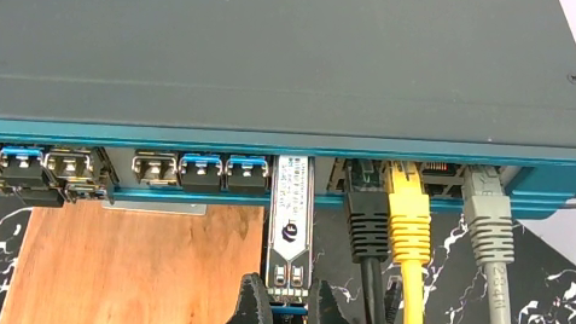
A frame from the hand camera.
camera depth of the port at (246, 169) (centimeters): 15
